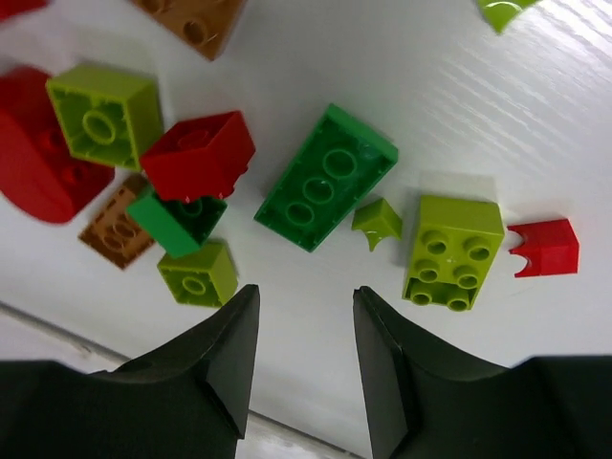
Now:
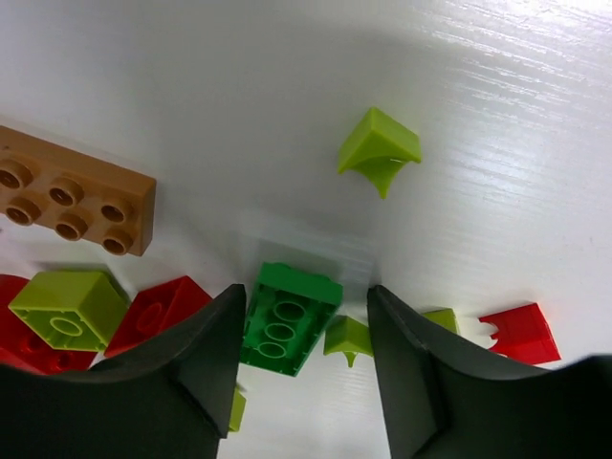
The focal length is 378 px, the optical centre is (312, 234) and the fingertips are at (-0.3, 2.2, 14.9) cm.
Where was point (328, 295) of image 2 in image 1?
[386, 150]
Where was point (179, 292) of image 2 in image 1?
[227, 125]
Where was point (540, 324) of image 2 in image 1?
[569, 236]
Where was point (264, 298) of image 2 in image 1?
[321, 140]
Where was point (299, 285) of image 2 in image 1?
[361, 133]
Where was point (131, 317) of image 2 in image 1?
[168, 140]
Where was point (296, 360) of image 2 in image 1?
[320, 232]
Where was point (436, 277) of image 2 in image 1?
[493, 164]
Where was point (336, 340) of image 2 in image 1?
[367, 217]
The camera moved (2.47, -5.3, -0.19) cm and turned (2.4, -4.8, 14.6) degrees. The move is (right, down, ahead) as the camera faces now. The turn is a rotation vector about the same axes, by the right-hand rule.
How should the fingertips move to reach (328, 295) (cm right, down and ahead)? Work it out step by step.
Match in image 1: (386, 150)
Lens distortion: small
Corrected for the turn = (386, 150) rotated by (-2.4, 4.8, -14.6) degrees = (396, 145)
Shift in y = 145 - 295 = -150 px
Pixels from centre = 145 - 234 = -89 px
Depth = (focal length × move down - pixels from centre × move ahead) / shift = (378 × (-5.3) - (-89) × (-0.19)) / (-150) = (-2003.4 - 16.91) / (-150) = -2020.31 / (-150) = 13.5 cm
Right of the camera = (x - centre x) × depth / focal length = (328 - 312) × 13.5 / 378 = 0.6 cm
Down from the camera = (y - centre y) × depth / focal length = (295 - 234) × 13.5 / 378 = 2.2 cm
From the fingertips = (right, down, depth) - fingertips = (0.6, 2.2, 13.5) - (-0.3, 2.2, 14.9) = (0.9, 0.0, -1.4) cm
Is that point where the fingertips would close? maybe
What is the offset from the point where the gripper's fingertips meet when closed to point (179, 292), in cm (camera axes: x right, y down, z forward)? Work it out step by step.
Match in image 1: (227, 125)
Lens distortion: small
Corrected for the turn = (227, 125) rotated by (-2.4, 4.8, -14.6) degrees = (238, 164)
Shift in y = 164 - 292 = -128 px
Pixels from centre = 164 - 234 = -70 px
Depth = (focal length × move down - pixels from centre × move ahead) / shift = (378 × (-5.3) - (-70) × (-0.19)) / (-128) = (-2003.4 - 13.3) / (-128) = -2016.7 / (-128) = 15.8 cm
Right of the camera = (x - centre x) × depth / focal length = (179 - 312) × 15.8 / 378 = -5.6 cm
Down from the camera = (y - centre y) × depth / focal length = (292 - 234) × 15.8 / 378 = 2.4 cm
From the fingertips = (right, down, depth) - fingertips = (-5.6, 2.4, 15.8) - (-0.3, 2.2, 14.9) = (-5.3, 0.2, 0.9) cm
Is that point where the fingertips would close? no
